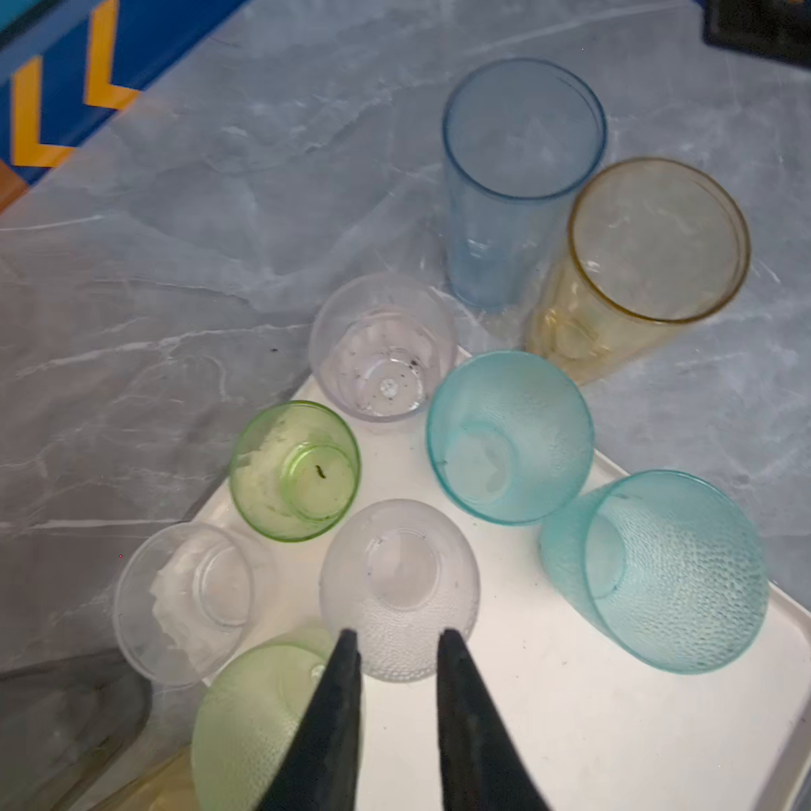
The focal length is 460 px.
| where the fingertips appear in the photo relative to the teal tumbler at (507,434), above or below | Below |
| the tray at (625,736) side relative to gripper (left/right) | Right |
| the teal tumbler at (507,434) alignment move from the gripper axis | 2.1 inches right; 1.0 inches down |
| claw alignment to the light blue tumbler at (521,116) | 2.9 inches right; 4.2 inches up |
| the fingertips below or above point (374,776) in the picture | Above |
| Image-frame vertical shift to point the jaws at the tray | Down |
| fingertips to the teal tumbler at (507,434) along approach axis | 4.9 inches |
